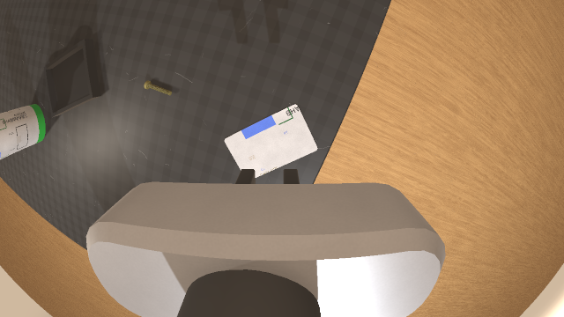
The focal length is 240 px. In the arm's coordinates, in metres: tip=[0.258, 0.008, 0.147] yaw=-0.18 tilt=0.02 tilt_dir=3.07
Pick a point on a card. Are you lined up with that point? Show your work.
Card: pixel (272, 142)
Where the gripper would land: (276, 142)
Error right in the image: about -0.003 m
Error up in the image: about -0.001 m
Image right, in the arm's axes = (cos(yaw), sin(yaw)) = (cos(-0.18), sin(-0.18)) = (0.984, -0.179)
Image up, in the arm's axes = (-sin(yaw), cos(yaw)) = (0.179, 0.984)
Move = error right * image right + error up * image up = -0.003 * (0.984, -0.179) + (-0.001) * (0.179, 0.984) = (-0.003, 0.000) m
New position = tip + move = (0.258, 0.008) + (-0.003, 0.000) = (0.255, 0.008) m
Length of the move = sqrt((-0.003)^2 + 0.000^2) = 0.003 m
Lined up (within 0.02 m)? 0.003 < 0.02, so yes
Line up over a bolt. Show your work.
Bolt: pixel (157, 88)
Where the gripper would land: (276, 142)
Error right in the image: about -0.127 m
Error up in the image: about 0.063 m
Image right, in the arm's axes = (cos(yaw), sin(yaw)) = (cos(-0.18), sin(-0.18)) = (0.984, -0.179)
Image up, in the arm's axes = (-sin(yaw), cos(yaw)) = (0.179, 0.984)
Move = error right * image right + error up * image up = -0.127 * (0.984, -0.179) + 0.063 * (0.179, 0.984) = (-0.114, 0.085) m
New position = tip + move = (0.258, 0.008) + (-0.114, 0.085) = (0.144, 0.093) m
Length of the move = sqrt((-0.114)^2 + 0.085^2) = 0.142 m
Lined up before the move (within 0.02 m)? 0.142 >= 0.02, so no
